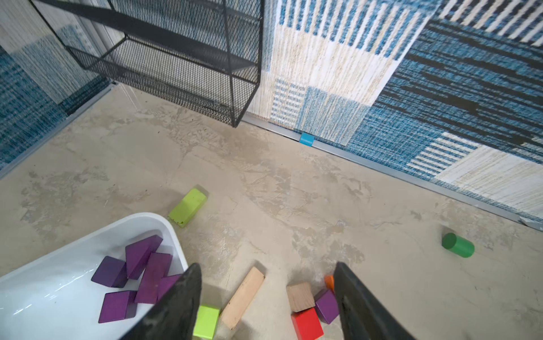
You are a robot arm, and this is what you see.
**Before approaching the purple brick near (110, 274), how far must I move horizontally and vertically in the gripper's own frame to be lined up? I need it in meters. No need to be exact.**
The gripper should go 0.21 meters left and 0.14 meters down.

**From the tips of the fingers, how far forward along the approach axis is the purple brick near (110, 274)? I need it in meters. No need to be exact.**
Around 0.11 meters to go.

